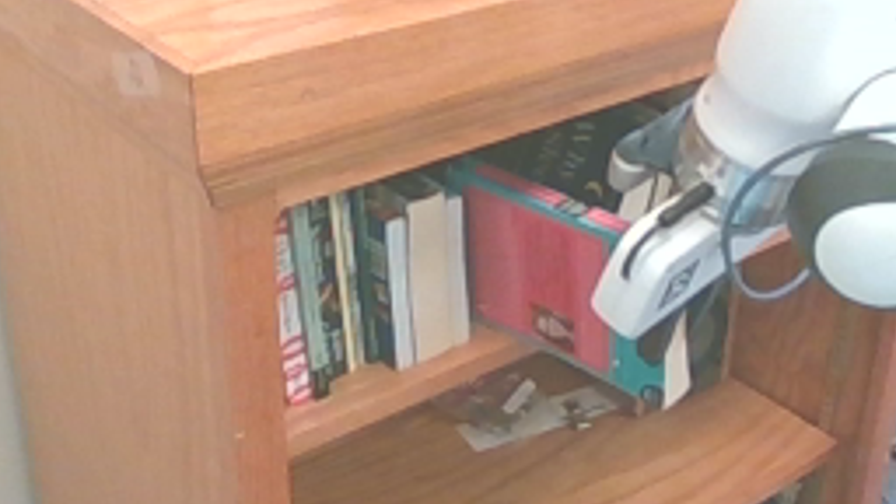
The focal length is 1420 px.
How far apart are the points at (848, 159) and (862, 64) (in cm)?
8.1
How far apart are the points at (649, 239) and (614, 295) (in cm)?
5.6
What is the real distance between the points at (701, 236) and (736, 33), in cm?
12.7
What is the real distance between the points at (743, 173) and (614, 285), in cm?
10.4
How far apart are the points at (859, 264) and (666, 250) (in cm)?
14.7
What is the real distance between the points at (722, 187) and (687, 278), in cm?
6.7
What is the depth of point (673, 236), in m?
0.837
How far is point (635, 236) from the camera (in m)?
0.838
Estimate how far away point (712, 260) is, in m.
0.887
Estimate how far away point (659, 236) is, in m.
0.826
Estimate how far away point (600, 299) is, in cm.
87.0
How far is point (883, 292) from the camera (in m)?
0.717
